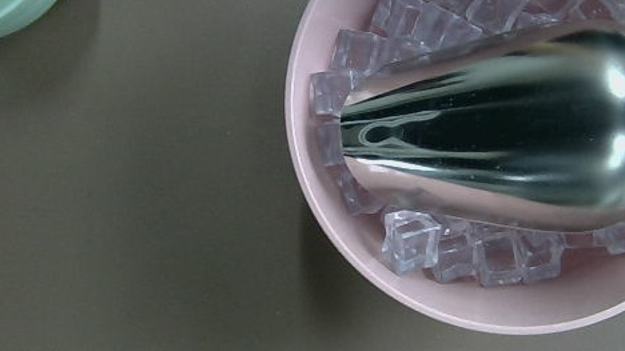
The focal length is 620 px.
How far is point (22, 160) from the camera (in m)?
0.360
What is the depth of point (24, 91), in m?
0.363
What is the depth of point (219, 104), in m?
0.365
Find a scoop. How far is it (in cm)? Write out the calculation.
Pixel: (553, 128)
Edge pixels: (567, 25), (596, 227)
Size in pixels = sqrt((596 - 567)**2 + (227 - 25)**2) = 204 px
Real size ~ 8.8 cm
Depth = focal length * real size / size in pixels = 620 * 8.8 / 204 = 26.7 cm
